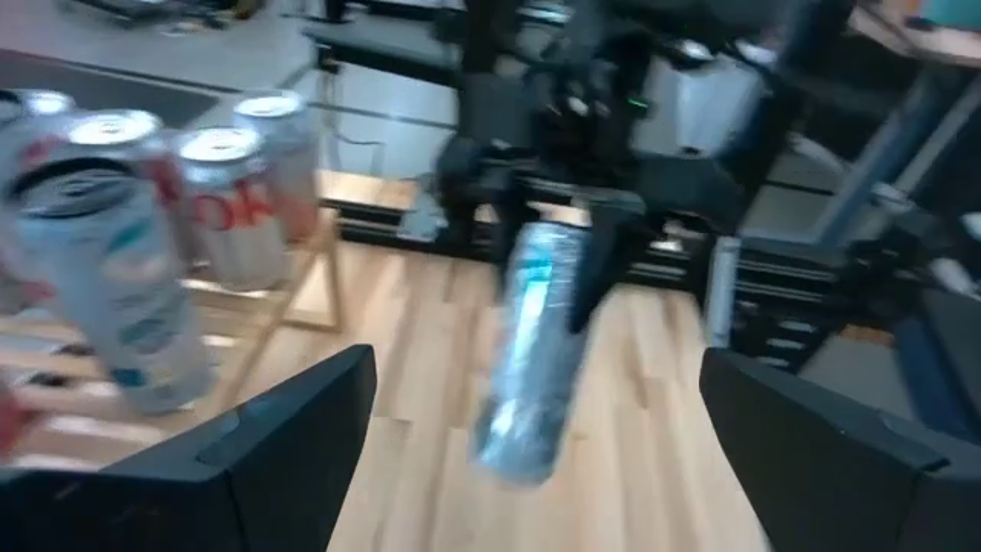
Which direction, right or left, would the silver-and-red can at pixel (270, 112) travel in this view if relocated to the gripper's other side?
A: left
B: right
B
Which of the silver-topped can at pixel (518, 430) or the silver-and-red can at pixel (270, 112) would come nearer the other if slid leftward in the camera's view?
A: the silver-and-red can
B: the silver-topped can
B
